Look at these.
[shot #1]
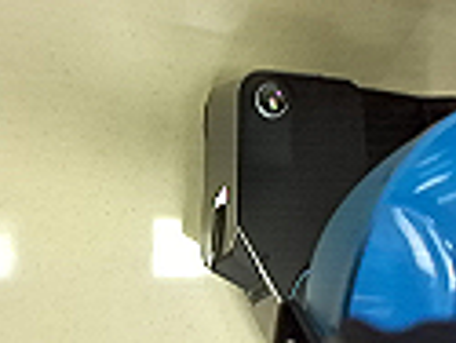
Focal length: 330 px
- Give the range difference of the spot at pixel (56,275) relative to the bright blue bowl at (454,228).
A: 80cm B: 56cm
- B
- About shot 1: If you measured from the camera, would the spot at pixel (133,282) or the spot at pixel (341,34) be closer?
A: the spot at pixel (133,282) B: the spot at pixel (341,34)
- A
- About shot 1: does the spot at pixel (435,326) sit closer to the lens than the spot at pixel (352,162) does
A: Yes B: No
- A
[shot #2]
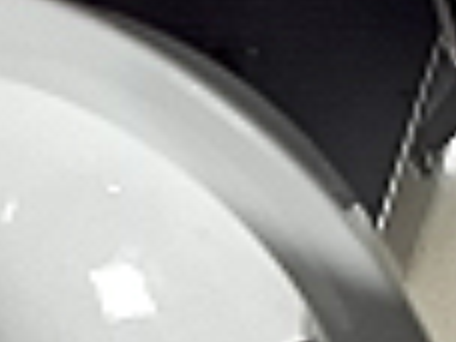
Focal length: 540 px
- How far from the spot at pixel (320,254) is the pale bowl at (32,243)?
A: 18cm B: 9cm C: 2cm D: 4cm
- B
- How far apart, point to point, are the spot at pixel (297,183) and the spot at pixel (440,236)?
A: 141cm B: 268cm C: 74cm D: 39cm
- C
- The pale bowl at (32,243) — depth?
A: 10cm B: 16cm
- B
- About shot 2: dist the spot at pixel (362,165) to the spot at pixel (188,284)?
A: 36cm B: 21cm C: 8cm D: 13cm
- A
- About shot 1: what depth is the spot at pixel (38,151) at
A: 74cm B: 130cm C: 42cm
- A
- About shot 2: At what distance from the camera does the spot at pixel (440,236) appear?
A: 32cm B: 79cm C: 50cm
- B
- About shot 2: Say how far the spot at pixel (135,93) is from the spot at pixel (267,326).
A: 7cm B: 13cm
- A
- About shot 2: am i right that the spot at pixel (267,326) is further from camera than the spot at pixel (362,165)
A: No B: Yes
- A
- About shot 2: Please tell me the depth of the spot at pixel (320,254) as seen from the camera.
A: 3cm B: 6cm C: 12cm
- C
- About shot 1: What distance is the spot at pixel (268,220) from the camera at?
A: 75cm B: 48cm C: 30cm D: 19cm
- B
